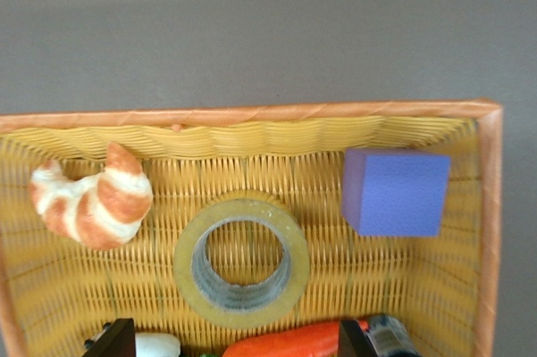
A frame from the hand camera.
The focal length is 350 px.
[request] In standard image coordinates, where y grows downward, which of the croissant or the tape has the larger y value? Return JSON.
[reply] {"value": "the tape"}
[request] To correct an aim that landed on the tape when the croissant was the target, which way in the image should it move, left or right? Return JSON.
[reply] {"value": "left"}
[request] In a horizontally flipped copy of this image, which side of the tape would the croissant be on, right or left? Return JSON.
[reply] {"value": "right"}
[request] Using screen coordinates where y increases downward, is the dy needed to move a cursor from the croissant to the tape positive or negative? Return JSON.
[reply] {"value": "positive"}
